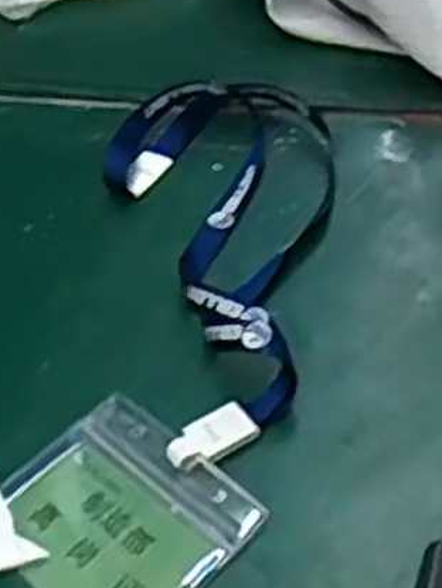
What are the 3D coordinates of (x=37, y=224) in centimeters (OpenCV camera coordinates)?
(-9.7, -3.7, 59.7)

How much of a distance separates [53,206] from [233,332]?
0.162 meters

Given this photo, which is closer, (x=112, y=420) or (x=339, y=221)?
(x=112, y=420)

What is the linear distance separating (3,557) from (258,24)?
0.378 m

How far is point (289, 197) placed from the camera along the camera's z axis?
596mm

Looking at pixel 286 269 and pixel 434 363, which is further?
pixel 286 269

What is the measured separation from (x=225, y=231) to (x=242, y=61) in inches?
6.04

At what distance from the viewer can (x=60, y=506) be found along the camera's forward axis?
1.554 ft

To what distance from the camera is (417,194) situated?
58.1 centimetres

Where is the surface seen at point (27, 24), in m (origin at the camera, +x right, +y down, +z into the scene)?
(-0.132, -0.183, 0.753)

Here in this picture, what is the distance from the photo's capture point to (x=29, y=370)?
0.533 meters

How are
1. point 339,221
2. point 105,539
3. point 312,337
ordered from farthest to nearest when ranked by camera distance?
point 339,221
point 312,337
point 105,539

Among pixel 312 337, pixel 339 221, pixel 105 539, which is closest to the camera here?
pixel 105 539

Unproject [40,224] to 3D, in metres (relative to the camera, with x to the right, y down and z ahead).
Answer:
(-0.095, -0.037, 0.596)

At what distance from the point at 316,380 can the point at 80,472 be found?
10.9cm

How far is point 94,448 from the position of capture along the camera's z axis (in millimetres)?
491

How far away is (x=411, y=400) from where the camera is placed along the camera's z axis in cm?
48.5

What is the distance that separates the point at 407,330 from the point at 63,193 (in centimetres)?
21.0

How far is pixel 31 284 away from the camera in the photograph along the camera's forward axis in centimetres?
56.8

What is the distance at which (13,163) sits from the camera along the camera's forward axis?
0.636 m

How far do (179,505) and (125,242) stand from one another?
157 mm

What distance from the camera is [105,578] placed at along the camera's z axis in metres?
0.448
